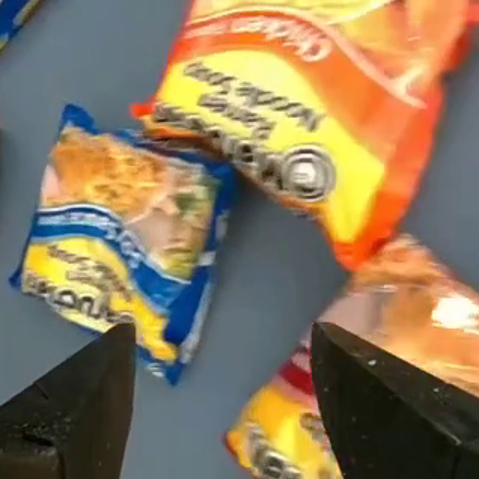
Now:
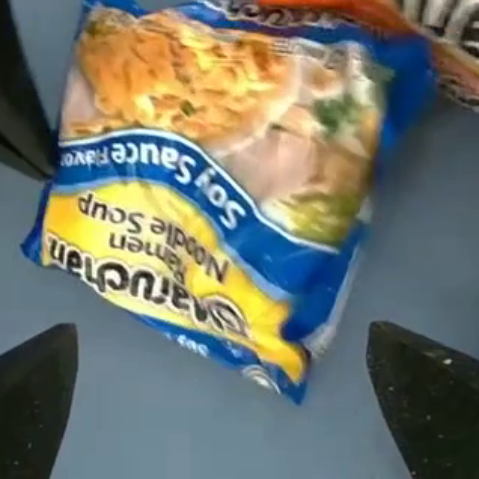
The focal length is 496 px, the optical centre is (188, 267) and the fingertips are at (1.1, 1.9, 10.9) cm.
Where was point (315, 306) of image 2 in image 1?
[180, 318]
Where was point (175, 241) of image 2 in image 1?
[106, 276]
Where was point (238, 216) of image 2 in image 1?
[139, 260]
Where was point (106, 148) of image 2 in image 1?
[67, 214]
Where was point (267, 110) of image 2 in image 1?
[152, 198]
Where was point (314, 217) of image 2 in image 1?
[177, 263]
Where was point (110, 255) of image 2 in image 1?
[66, 284]
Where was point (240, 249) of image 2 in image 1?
[139, 282]
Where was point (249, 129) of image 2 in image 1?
[143, 209]
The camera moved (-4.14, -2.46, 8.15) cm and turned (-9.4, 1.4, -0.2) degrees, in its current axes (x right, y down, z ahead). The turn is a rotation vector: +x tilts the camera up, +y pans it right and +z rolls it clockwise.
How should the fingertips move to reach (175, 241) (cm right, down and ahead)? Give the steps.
Match in image 1: (106, 276)
Lens distortion: small
With the camera's turn undone = (106, 276) rotated by (9.4, -1.4, 0.2) degrees = (93, 194)
Parallax in x = 93 - 175 = -82 px
Pixels from centre = 93 - 188 = -95 px
Depth = (focal length · move right - pixels from centre · move ahead) / parallax = (496 · (-4.14) - (-95) · 8.15) / (-82) = (-2053.44 - (-774.25)) / (-82) = -1279.19 / (-82) = 15.6 cm
Right of the camera = (x - centre x) · depth / focal length = (175 - 188) · 15.6 / 496 = -0.4 cm
Down from the camera = (y - centre y) · depth / focal length = (241 - 267) · 15.6 / 496 = -0.8 cm
From the fingertips = (right, down, depth) - fingertips = (-0.4, -0.8, 15.6) - (1.1, 1.9, 10.9) = (-1.5, -2.7, 4.7) cm
Between the fingers? no
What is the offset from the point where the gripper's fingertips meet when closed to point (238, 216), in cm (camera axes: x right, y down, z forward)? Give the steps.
Match in image 1: (139, 260)
Lens distortion: small
With the camera's turn undone = (139, 260) rotated by (9.4, -1.4, 0.2) degrees = (126, 177)
Parallax in x = 126 - 238 = -112 px
Pixels from centre = 126 - 188 = -62 px
Depth = (focal length · move right - pixels from centre · move ahead) / parallax = (496 · (-4.14) - (-62) · 8.15) / (-112) = (-2053.44 - (-505.3)) / (-112) = -1548.14 / (-112) = 13.8 cm
Right of the camera = (x - centre x) · depth / focal length = (238 - 188) · 13.8 / 496 = 1.4 cm
Down from the camera = (y - centre y) · depth / focal length = (216 - 267) · 13.8 / 496 = -1.4 cm
From the fingertips = (right, down, depth) - fingertips = (1.4, -1.4, 13.8) - (1.1, 1.9, 10.9) = (0.3, -3.3, 2.9) cm
Between the fingers? no
